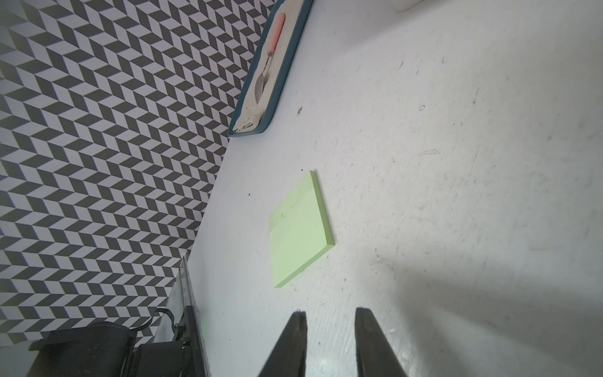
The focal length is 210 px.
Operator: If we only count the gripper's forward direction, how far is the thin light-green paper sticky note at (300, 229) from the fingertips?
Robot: About 88 mm.
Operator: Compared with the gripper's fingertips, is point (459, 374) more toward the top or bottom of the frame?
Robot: Bottom.
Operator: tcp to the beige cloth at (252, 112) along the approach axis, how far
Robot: About 316 mm.
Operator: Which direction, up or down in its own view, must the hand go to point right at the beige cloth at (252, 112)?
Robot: Up.
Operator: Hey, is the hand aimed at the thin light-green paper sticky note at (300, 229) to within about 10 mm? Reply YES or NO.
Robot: NO.
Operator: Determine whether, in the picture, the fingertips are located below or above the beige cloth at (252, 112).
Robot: Below.
